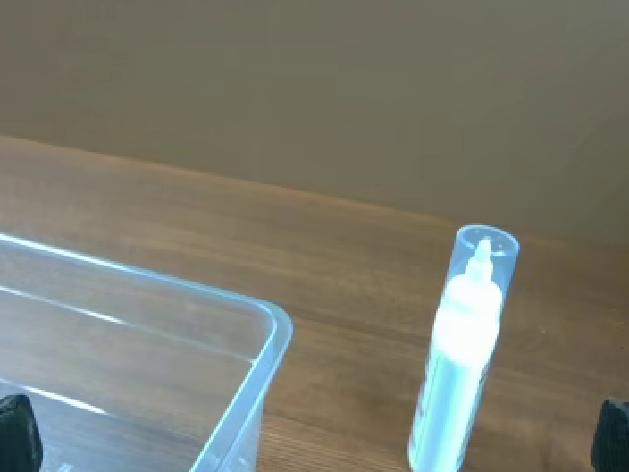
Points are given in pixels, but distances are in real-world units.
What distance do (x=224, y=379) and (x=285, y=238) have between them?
19.5cm

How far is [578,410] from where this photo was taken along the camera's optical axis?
1.227 ft

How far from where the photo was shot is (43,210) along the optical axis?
21.54 inches

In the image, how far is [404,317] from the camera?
44.7 centimetres

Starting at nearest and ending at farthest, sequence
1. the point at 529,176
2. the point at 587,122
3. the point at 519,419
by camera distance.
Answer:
the point at 519,419 < the point at 587,122 < the point at 529,176

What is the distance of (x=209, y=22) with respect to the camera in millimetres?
580

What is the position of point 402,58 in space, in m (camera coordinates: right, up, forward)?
(0.085, 0.170, 0.546)

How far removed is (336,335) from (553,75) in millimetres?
313

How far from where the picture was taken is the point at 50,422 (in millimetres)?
326

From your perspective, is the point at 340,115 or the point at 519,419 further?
the point at 340,115

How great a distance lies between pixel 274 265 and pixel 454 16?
0.277 metres

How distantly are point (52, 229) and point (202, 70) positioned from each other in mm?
222

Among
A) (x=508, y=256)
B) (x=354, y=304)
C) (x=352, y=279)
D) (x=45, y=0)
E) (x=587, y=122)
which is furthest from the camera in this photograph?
(x=45, y=0)

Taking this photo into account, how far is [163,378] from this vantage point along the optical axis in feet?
1.197

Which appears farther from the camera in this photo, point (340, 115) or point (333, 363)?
point (340, 115)

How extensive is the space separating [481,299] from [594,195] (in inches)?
14.03

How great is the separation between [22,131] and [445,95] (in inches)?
19.85

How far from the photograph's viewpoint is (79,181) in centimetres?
60.7

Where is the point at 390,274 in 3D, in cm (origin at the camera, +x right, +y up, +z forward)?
(6.6, -3.3, 50.2)

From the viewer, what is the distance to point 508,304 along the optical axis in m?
0.476

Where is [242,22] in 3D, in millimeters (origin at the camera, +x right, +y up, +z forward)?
(-71, 213, 571)

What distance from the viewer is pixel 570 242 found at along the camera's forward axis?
58.8 cm
